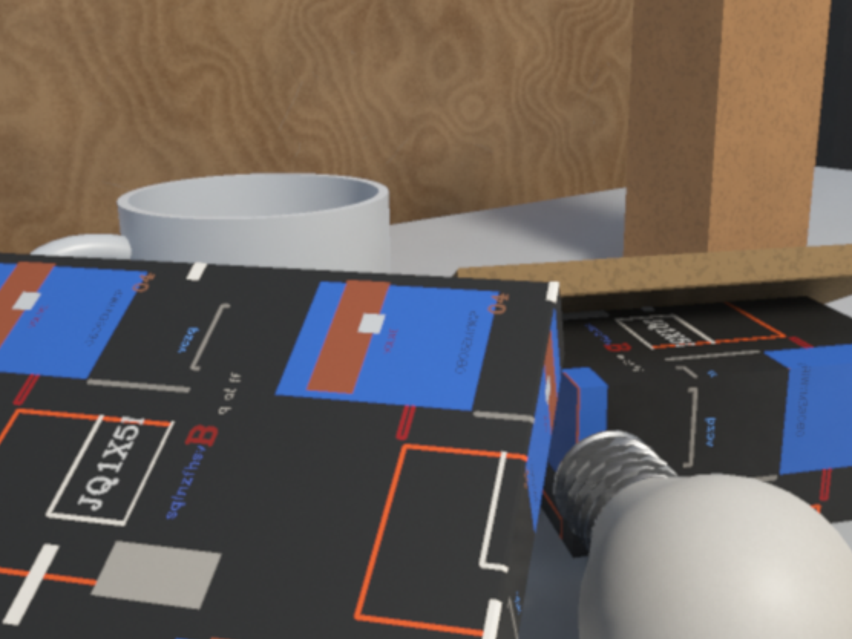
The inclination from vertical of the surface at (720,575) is 50 degrees.
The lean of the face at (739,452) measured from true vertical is 0 degrees.
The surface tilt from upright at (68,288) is 59 degrees.
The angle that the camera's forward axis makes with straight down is 73 degrees.
